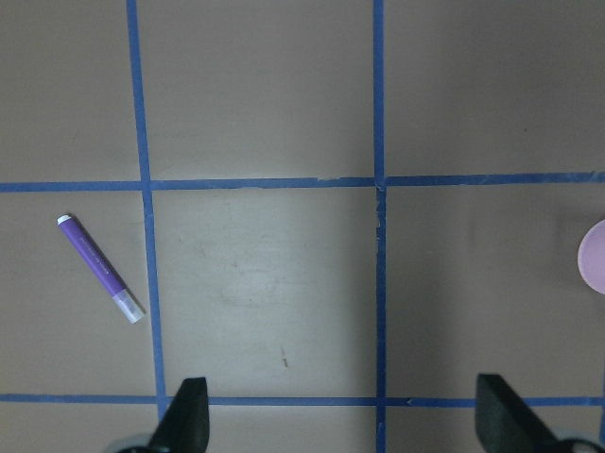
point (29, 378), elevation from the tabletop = 0.000 m
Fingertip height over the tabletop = 0.299 m
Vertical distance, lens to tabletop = 0.450 m
